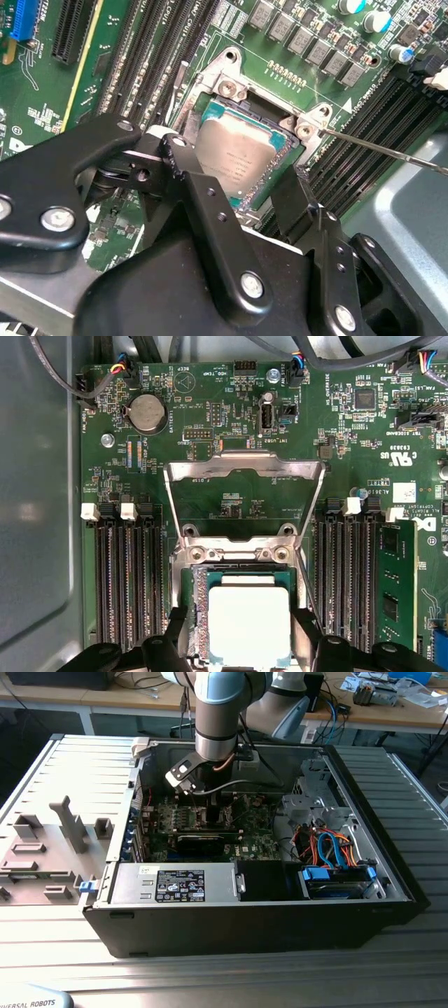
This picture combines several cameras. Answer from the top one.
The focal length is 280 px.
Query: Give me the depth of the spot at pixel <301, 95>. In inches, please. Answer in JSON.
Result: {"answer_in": 5.5}
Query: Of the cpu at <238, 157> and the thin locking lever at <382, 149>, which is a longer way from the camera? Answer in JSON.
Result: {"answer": "cpu"}
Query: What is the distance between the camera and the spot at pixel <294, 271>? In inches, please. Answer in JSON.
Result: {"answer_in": 3.2}
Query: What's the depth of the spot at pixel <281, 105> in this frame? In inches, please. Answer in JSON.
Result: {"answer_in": 5.4}
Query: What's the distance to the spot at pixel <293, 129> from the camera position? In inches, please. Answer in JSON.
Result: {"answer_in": 5.8}
